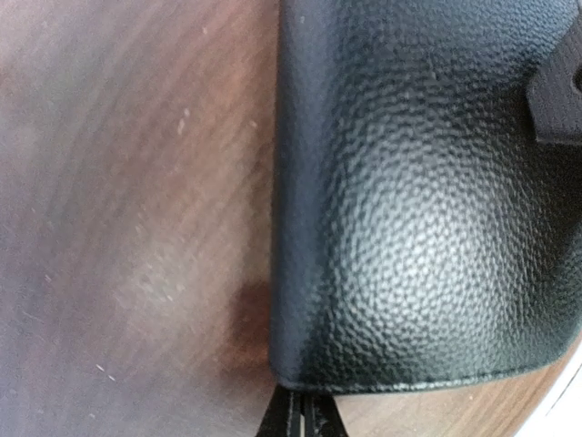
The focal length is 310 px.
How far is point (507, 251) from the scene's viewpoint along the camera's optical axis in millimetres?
64

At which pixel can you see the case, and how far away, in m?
(418, 209), 0.061 m

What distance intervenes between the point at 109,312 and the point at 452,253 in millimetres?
105

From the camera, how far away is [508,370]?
0.213 feet

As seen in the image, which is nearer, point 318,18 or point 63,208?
point 318,18

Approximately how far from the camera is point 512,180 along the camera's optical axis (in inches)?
2.43

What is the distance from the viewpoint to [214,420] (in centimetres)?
9.5

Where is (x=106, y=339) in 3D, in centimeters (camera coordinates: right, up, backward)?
(-6.8, -3.9, -8.9)

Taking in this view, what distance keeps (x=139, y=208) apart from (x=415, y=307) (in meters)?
0.082

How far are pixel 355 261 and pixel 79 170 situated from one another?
9.0 centimetres

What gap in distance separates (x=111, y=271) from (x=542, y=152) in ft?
0.433

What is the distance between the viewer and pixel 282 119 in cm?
6.8

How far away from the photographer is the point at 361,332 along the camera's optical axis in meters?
0.066

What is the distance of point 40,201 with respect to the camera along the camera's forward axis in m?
0.081

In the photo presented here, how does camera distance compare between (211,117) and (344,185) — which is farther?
(211,117)

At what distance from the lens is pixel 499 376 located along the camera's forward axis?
0.065 m

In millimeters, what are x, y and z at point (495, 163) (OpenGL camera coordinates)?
(46, 15, -61)
